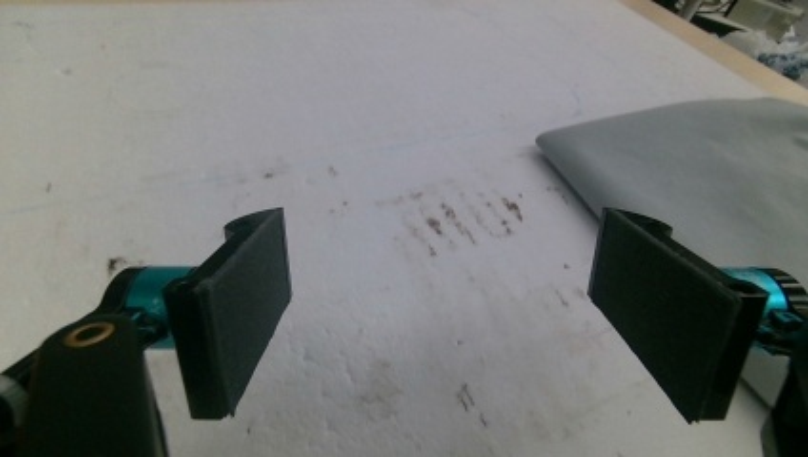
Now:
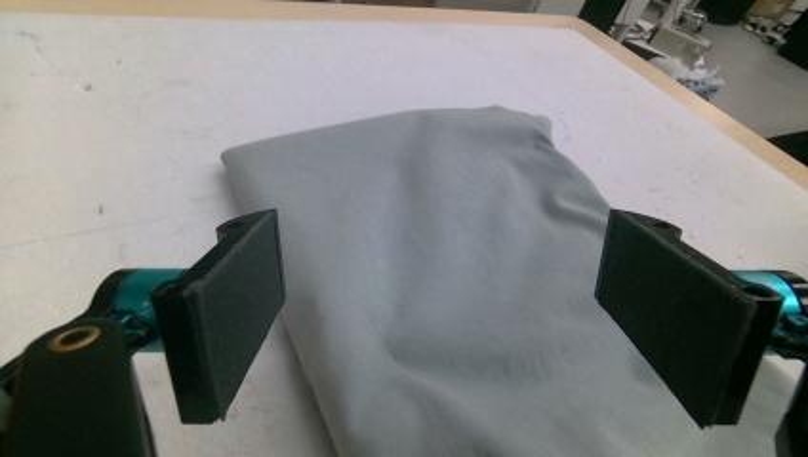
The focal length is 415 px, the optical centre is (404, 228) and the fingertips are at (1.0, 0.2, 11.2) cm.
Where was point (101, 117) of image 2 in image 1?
[73, 99]
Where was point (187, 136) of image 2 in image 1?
[152, 116]
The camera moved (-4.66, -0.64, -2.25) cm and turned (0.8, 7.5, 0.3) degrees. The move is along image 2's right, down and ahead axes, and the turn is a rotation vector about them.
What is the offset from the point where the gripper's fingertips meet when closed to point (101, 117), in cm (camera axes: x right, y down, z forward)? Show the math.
Same point in image 1: (73, 99)
Lens distortion: small
With the camera's turn undone = (73, 99) rotated by (-0.8, -7.5, -0.3) degrees = (-26, 92)
Shift in x = -26 - 101 = -127 px
Pixels from centre = -26 - 404 = -430 px
Depth = (focal length * move right - pixels from centre * move ahead) / shift = (415 * (-4.66) - (-430) * (-2.25)) / (-127) = (-1933.9 - 967.5) / (-127) = -2901.4 / (-127) = 22.8 cm
Right of the camera ≈ -16.8 cm
Down from the camera ≈ -6.2 cm
From the fingertips = (right, down, depth) - fingertips = (-16.8, -6.2, 22.8) - (1.0, 0.2, 11.2) = (-17.8, -6.4, 11.6) cm
Between the fingers? no
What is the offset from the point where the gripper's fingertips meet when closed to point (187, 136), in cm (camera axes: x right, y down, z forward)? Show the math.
Same point in image 1: (152, 116)
Lens distortion: small
With the camera's turn undone = (152, 116) rotated by (-0.8, -7.5, -0.3) degrees = (71, 113)
Shift in x = 71 - 187 = -116 px
Pixels from centre = 71 - 404 = -333 px
Depth = (focal length * move right - pixels from centre * move ahead) / shift = (415 * (-4.66) - (-333) * (-2.25)) / (-116) = (-1933.9 - 749.25) / (-116) = -2683.15 / (-116) = 23.1 cm
Right of the camera = (x - centre x) * depth / focal length = (187 - 404) * 23.1 / 415 = -12.1 cm
Down from the camera = (y - centre y) * depth / focal length = (136 - 228) * 23.1 / 415 = -5.1 cm
From the fingertips = (right, down, depth) - fingertips = (-12.1, -5.1, 23.1) - (1.0, 0.2, 11.2) = (-13.1, -5.3, 11.9) cm
Between the fingers? no
